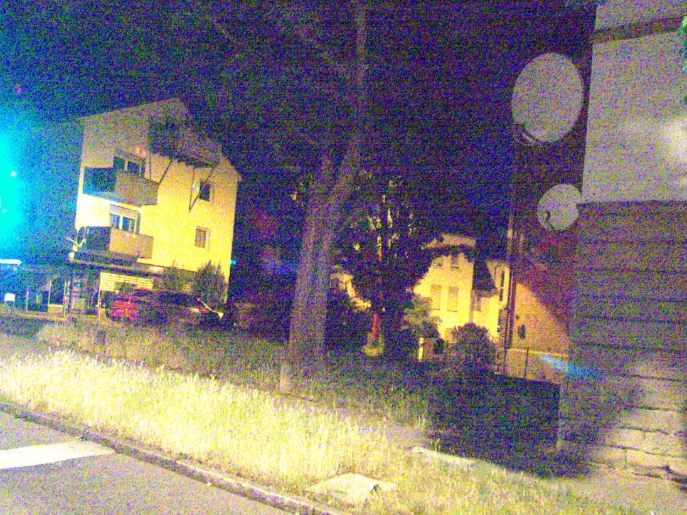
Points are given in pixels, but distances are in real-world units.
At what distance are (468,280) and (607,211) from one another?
1408 inches

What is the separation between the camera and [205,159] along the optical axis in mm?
34043

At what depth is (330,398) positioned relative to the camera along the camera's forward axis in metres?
9.56

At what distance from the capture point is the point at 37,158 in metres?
32.1

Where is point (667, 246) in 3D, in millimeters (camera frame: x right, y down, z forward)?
(3589, -107, 6847)

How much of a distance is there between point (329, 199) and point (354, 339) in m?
10.4

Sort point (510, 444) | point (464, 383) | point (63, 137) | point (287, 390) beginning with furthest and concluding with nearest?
point (63, 137), point (464, 383), point (287, 390), point (510, 444)

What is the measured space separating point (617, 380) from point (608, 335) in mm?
495

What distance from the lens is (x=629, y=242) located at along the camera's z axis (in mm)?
7066

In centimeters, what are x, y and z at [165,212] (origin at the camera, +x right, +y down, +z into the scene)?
(-966, -231, 3421)

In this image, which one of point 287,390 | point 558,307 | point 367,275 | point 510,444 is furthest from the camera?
point 367,275

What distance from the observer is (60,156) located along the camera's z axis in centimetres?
3078

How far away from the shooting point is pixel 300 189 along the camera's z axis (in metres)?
23.4

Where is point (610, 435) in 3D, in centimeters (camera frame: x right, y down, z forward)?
(301, 193, 680)

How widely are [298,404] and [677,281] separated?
5.14 metres

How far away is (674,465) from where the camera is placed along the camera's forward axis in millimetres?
6444

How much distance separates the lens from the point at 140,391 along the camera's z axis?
705cm

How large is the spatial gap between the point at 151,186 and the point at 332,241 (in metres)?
22.2

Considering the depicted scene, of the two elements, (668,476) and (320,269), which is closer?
(668,476)

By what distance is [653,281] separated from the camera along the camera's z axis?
686 cm

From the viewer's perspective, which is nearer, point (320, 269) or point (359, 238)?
point (320, 269)

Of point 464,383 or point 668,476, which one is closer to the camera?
point 668,476

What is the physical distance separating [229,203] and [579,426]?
109 ft
